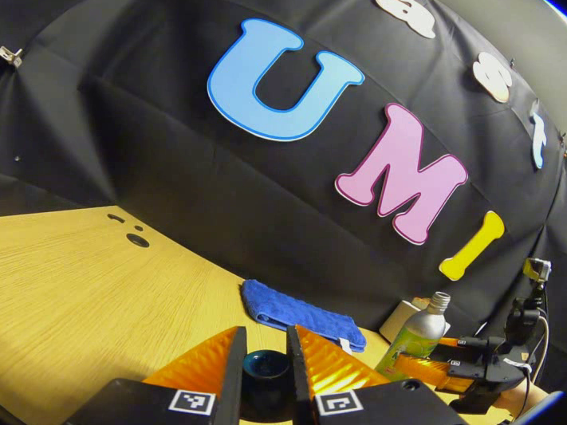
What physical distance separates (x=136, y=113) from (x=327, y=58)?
0.51 metres

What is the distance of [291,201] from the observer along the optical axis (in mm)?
633

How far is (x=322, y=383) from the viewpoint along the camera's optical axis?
0.08 meters

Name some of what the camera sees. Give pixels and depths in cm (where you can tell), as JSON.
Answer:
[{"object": "dark teacup lid", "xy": [265, 375], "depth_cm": 10.0}, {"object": "wooden table", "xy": [60, 293]}]

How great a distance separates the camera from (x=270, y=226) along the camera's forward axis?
641 mm

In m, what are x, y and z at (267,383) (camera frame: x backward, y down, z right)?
(-0.095, 0.090, -0.006)

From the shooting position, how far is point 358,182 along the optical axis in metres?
0.64

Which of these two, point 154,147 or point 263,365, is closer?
point 263,365

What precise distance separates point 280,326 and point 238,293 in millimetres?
144

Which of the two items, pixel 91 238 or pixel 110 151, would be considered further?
pixel 110 151

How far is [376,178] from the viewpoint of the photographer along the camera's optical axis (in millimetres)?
644

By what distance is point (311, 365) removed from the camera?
3.72 inches

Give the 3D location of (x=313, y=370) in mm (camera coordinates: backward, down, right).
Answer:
(-90, 76, 14)

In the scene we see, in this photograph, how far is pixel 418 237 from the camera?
68.7 cm

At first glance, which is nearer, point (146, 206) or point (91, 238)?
point (91, 238)

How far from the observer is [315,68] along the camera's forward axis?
22.11 inches

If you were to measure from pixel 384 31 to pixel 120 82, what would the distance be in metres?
0.79

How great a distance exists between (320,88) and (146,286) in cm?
61.3
